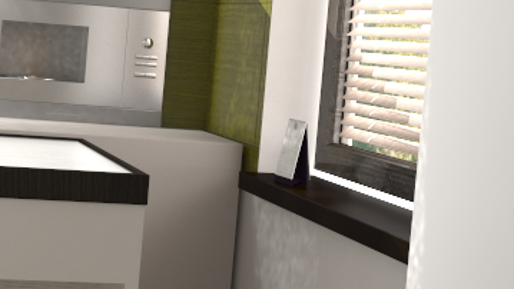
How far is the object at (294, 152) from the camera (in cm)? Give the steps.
Endpoints: (304, 121), (289, 185)
Real size ≈ 17.5 cm
Apparent size = √((304 − 289)² + (185 − 121)²) = 66 px
Focal length ≈ 1270 px
Depth = focal length × real size / apparent size = 1270 × 17.5 / 66 = 336.7 cm
